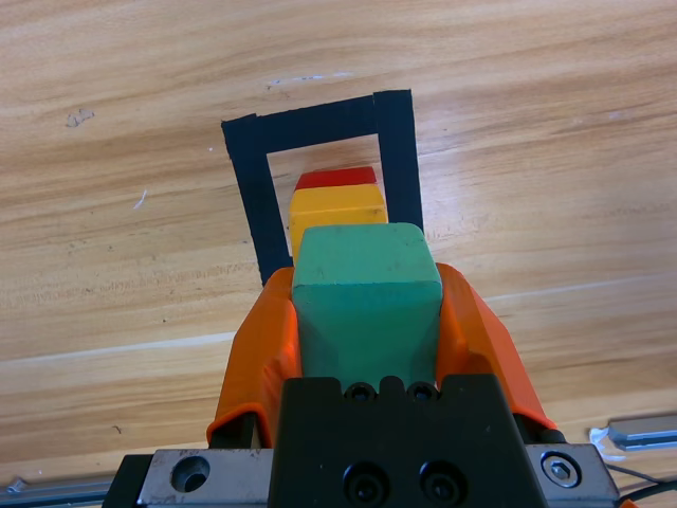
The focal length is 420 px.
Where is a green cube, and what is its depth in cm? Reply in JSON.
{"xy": [367, 289], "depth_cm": 11.4}
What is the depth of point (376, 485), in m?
0.065
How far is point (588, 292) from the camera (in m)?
0.260
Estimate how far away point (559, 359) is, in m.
0.280
